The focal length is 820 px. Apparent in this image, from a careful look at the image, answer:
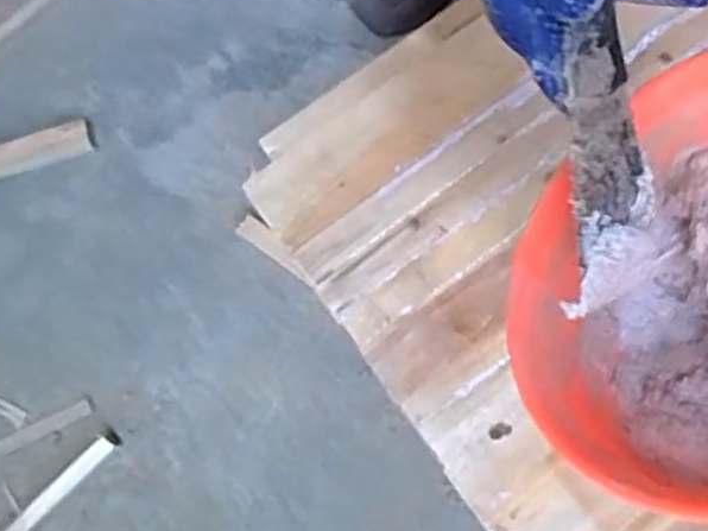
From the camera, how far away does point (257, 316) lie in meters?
0.841

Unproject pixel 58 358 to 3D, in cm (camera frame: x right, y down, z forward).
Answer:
(-29.3, 9.3, 86.2)

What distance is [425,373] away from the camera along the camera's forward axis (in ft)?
2.092

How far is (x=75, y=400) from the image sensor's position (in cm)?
84.8

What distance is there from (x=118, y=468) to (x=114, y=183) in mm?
291

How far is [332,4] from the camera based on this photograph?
2.974 feet

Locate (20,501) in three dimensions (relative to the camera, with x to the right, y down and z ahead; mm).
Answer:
(-319, 229, 832)

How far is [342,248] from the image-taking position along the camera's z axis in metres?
0.671

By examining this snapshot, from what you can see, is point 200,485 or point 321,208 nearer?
point 321,208

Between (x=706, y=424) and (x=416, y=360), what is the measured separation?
1.096 ft

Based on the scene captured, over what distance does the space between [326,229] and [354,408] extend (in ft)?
0.709

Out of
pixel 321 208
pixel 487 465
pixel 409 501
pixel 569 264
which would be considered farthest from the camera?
pixel 409 501

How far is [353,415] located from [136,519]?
0.231 m

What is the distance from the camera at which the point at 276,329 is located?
2.744 feet

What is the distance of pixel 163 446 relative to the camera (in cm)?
82.4

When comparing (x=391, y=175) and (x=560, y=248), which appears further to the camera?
(x=391, y=175)

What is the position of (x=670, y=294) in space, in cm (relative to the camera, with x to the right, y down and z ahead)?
(15.2, 1.4, 37.9)

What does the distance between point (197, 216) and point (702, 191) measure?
0.608 metres

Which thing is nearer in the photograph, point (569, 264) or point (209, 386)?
point (569, 264)

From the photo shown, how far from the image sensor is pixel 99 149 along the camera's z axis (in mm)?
898

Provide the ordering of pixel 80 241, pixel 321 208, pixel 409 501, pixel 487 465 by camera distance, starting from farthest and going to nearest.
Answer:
pixel 80 241
pixel 409 501
pixel 321 208
pixel 487 465

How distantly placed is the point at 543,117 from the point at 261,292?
34.0 cm

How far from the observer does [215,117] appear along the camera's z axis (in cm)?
89.2
